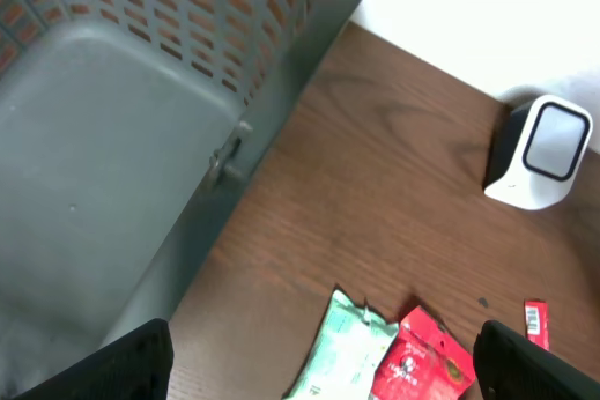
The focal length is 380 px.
If every pixel's x is replaced by image width minus x, does the package at (355,339) then sit to the right or left of the white barcode scanner at (540,145)?
right
To move the red packet at (538,310) closer to the middle of the picture, which way would it have to go, left or right?
left
Suppose each object is pasted where the other one was. Is the red packet at (538,310) now to the right or left of the package at (355,339)?
left
